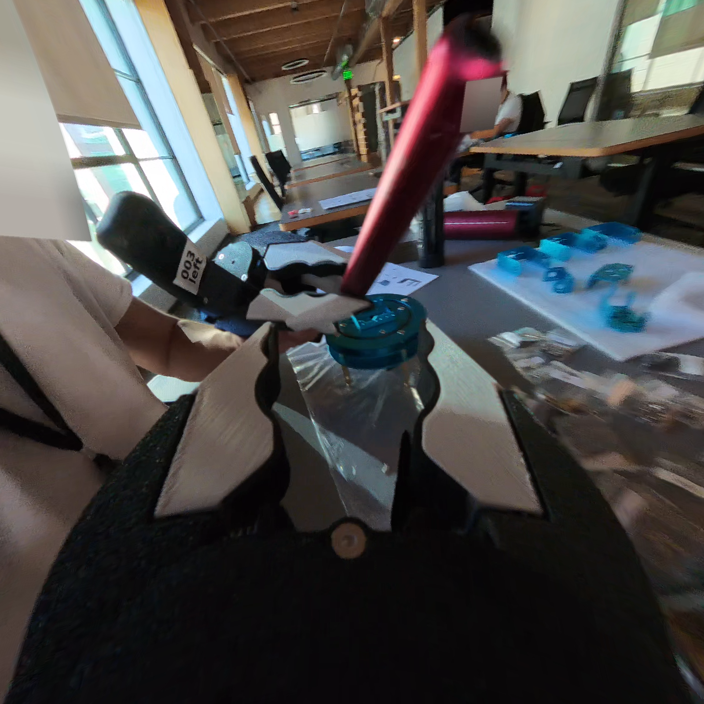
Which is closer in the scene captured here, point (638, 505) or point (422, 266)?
point (638, 505)

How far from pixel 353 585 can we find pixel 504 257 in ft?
1.898

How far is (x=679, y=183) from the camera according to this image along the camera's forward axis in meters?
1.685

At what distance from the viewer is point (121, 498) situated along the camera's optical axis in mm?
62

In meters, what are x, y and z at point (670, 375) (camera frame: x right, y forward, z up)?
(0.317, 0.294, -0.023)

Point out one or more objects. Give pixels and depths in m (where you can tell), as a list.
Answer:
- white sheet (655, 327): 0.347 m
- dark table (476, 304): 0.466 m
- clear plastic bag (354, 426)

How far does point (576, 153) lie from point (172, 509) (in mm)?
1904

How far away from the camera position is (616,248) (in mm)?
519

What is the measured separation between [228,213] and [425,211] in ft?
16.213

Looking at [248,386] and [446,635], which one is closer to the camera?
[446,635]

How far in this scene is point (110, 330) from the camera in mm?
341

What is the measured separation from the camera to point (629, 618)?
46 millimetres

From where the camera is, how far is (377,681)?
3.8cm

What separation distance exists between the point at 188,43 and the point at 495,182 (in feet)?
14.512

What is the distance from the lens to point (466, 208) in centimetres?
73.9

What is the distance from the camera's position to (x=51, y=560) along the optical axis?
0.212 meters

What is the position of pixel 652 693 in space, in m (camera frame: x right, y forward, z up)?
(0.040, 0.040, -0.046)

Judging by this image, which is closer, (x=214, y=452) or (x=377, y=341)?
(x=214, y=452)
